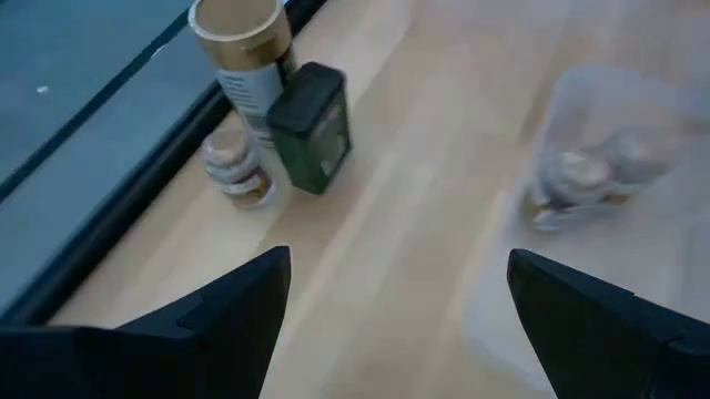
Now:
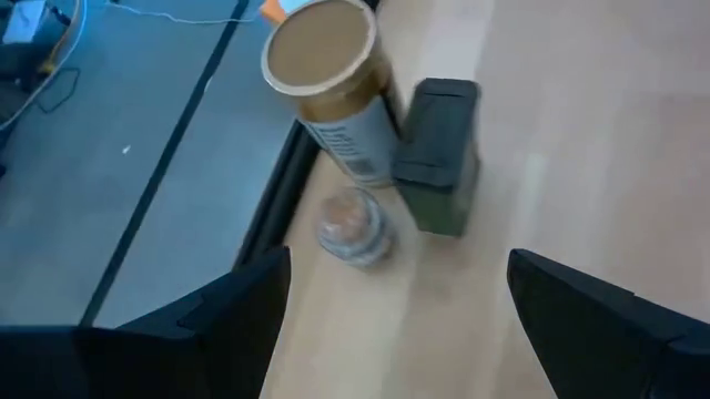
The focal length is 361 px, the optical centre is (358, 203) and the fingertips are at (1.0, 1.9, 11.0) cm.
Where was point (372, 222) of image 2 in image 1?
[248, 157]
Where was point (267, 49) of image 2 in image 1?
[197, 3]
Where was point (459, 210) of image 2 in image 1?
[322, 170]
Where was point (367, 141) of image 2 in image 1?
[262, 98]
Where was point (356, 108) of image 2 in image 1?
[255, 66]
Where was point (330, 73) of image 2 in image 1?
[239, 30]
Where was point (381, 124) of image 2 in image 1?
[274, 87]
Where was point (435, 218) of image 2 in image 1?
[300, 170]
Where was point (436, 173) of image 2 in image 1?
[298, 122]
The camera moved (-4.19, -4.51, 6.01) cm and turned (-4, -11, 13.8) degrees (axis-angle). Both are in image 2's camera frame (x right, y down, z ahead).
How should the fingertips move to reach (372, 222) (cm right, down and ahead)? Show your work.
Same point in image 1: (248, 157)
Lens distortion: small
Corrected for the turn = (248, 157) rotated by (4, 11, -13.8) degrees = (309, 152)
Shift in y = 152 - 222 = -70 px
Pixels from centre = 152 - 203 = -51 px
Depth = (focal length * move down - pixels from centre * move ahead) / shift = (361 * (-4.51) - (-51) * 6.01) / (-70) = (-1628.11 - (-306.51)) / (-70) = -1321.6 / (-70) = 18.9 cm
Right of the camera = (x - centre x) * depth / focal length = (372 - 358) * 18.9 / 361 = 0.7 cm
Down from the camera = (y - centre y) * depth / focal length = (222 - 203) * 18.9 / 361 = 1.0 cm
Offset = (right, down, depth) - fingertips = (0.7, 1.0, 18.9) - (1.0, 1.9, 11.0) = (-0.3, -0.9, 7.9) cm
Would the fingertips close on that exact spot? no
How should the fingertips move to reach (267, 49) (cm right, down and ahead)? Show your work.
Same point in image 1: (197, 3)
Lens distortion: too large to triangulate
Depth by eye ≈ 17.2 cm
Right of the camera = (x - centre x) * depth / focal length = (267 - 358) * 17.2 / 361 = -4.3 cm
Down from the camera = (y - centre y) * depth / focal length = (49 - 203) * 17.2 / 361 = -7.3 cm
Offset = (right, down, depth) - fingertips = (-4.3, -7.3, 17.2) - (1.0, 1.9, 11.0) = (-5.3, -9.2, 6.2) cm
Would the fingertips close on that exact spot? no
